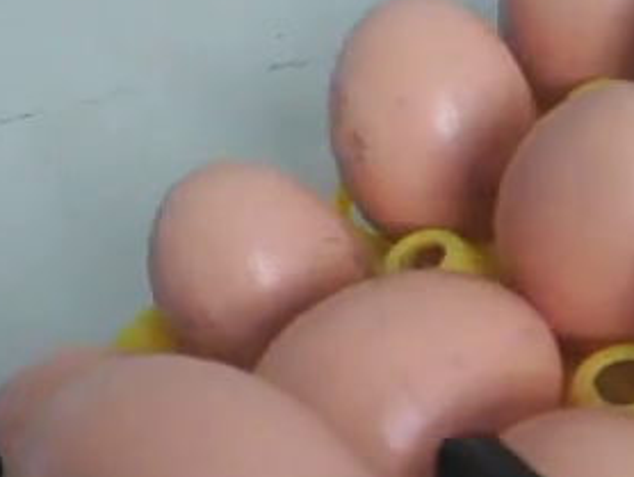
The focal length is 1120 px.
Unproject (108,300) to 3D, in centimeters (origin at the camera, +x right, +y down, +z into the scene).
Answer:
(-6.2, 1.8, 32.9)

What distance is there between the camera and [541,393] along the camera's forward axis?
0.565ft

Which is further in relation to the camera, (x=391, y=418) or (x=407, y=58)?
(x=407, y=58)

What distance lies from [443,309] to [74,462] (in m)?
0.09

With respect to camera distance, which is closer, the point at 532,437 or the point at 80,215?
the point at 532,437

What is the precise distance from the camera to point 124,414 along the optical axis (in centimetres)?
10.4

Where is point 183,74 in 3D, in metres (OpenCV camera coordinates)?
(-0.048, -0.059, 0.397)

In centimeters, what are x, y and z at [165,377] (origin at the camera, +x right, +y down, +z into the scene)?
(-1.5, 1.4, 10.9)

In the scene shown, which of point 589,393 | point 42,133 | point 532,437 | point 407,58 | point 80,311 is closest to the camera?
point 532,437

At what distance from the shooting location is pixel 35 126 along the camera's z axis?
0.42 m

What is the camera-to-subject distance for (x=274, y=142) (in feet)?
1.14

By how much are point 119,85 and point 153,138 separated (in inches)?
1.75

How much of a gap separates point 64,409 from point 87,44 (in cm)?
35.4

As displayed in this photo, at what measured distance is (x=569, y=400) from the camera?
17.8 cm

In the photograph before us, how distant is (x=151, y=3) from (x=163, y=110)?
76 millimetres

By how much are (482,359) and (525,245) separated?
0.03 m

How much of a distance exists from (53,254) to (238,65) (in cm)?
9.2

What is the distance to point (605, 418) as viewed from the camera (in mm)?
146

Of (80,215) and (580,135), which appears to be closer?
(580,135)

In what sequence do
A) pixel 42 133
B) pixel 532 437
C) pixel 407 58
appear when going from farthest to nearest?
pixel 42 133 → pixel 407 58 → pixel 532 437

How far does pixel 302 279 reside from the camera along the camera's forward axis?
8.17 inches

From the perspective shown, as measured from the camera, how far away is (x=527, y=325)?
0.18 metres

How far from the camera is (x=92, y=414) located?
10.5 centimetres
